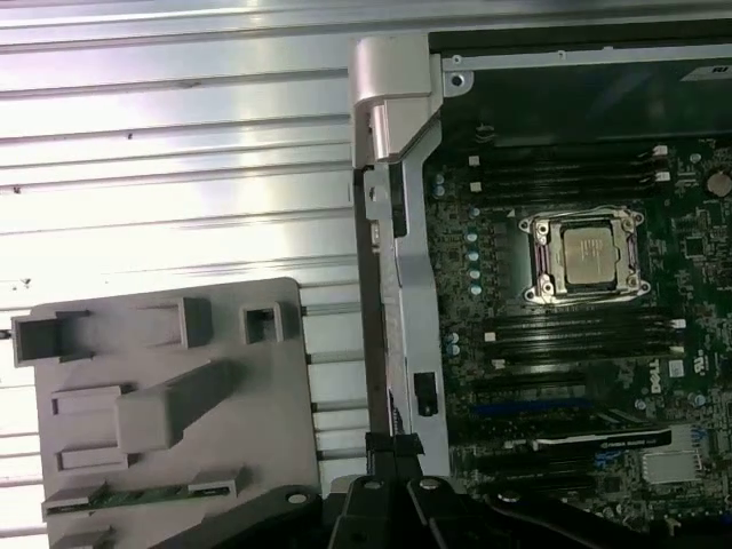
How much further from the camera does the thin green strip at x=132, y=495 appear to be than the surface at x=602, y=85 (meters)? ~0.098 metres
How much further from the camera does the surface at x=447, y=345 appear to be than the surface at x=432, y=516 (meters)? ~0.256 metres
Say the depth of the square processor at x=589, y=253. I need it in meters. ~0.355 metres
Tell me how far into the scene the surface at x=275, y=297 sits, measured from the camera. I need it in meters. ~0.367 metres
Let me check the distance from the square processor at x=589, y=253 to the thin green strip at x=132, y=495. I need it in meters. ~0.405 metres
